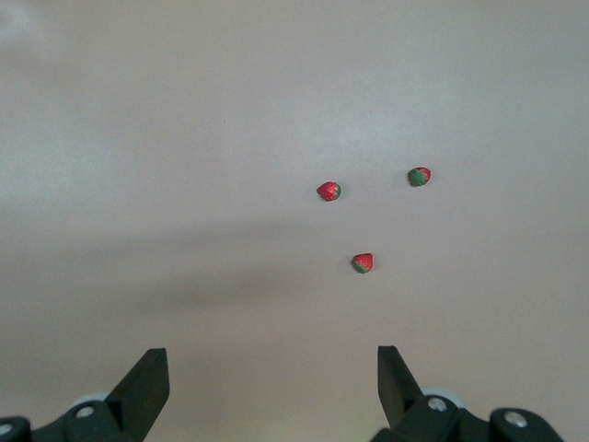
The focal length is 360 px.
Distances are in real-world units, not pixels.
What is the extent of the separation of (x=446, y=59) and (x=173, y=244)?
55.8 cm

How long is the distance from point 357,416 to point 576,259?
0.49 meters

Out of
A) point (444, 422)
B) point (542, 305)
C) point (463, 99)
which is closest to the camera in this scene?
point (444, 422)

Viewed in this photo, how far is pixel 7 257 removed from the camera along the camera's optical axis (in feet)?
2.10

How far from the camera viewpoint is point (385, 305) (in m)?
0.64

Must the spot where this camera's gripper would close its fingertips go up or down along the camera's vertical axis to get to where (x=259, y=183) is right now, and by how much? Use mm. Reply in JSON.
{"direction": "up", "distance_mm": 126}

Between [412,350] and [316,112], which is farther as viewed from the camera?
[412,350]

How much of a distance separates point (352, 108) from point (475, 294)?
396 millimetres

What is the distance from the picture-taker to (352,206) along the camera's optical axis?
2.027ft

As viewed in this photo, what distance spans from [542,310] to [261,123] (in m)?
0.60

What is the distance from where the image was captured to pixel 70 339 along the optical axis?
66.3 centimetres

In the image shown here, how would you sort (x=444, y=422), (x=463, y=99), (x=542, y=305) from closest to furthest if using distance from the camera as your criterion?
1. (x=444, y=422)
2. (x=463, y=99)
3. (x=542, y=305)

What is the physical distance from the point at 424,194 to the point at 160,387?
0.56 metres

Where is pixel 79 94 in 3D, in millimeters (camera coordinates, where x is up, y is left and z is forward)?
(216, 366, 594)

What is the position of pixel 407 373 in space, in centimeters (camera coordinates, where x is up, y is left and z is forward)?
(-5.3, -3.9, 12.5)

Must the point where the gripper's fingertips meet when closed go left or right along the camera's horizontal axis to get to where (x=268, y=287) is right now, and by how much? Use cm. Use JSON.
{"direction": "left", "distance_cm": 4.1}

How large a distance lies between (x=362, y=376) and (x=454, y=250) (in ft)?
0.95

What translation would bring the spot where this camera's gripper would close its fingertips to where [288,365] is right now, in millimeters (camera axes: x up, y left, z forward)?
(-207, 5, 501)

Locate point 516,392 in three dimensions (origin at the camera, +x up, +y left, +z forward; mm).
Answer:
(-321, -414, 664)

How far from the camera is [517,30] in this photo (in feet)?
1.85

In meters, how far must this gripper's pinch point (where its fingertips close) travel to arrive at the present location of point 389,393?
0.06

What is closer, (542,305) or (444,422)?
(444,422)

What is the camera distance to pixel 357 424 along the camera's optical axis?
26.84 inches

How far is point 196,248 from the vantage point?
634 mm

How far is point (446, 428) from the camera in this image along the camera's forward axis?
0.09m

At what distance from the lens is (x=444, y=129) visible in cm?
59.4
